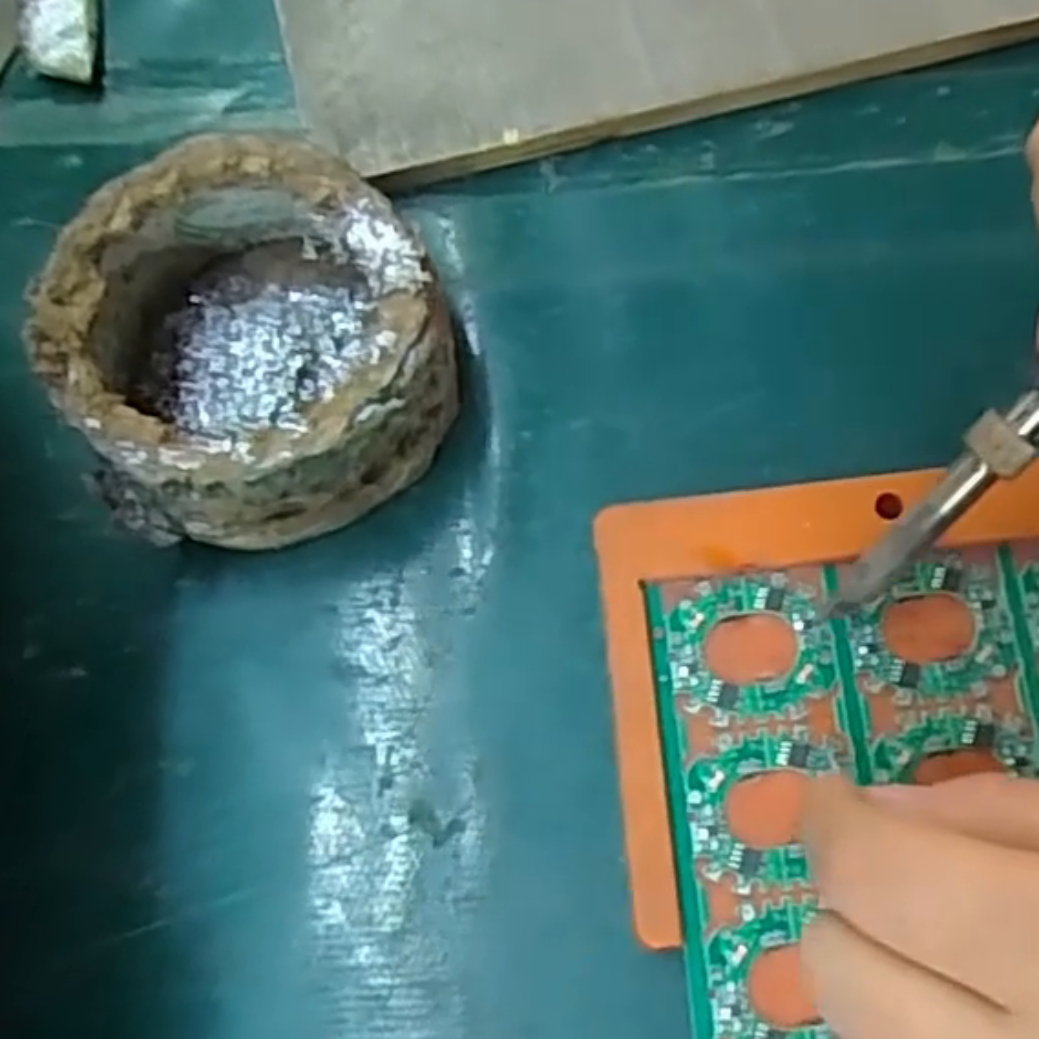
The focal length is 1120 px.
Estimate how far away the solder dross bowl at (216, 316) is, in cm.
25.7
